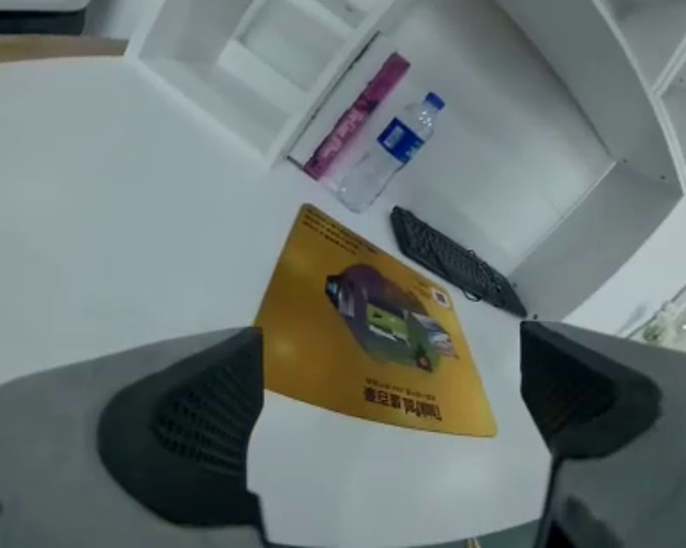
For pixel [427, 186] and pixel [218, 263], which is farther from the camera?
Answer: pixel [427, 186]
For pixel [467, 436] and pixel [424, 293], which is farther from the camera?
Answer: pixel [424, 293]
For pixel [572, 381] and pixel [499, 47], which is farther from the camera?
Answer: pixel [499, 47]
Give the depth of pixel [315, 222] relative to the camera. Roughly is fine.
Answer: 34 cm
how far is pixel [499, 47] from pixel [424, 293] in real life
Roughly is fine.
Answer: 55 cm
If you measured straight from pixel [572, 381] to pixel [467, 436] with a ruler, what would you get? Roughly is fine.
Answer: 22 cm
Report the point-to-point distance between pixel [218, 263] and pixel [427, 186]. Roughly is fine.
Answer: 53 cm
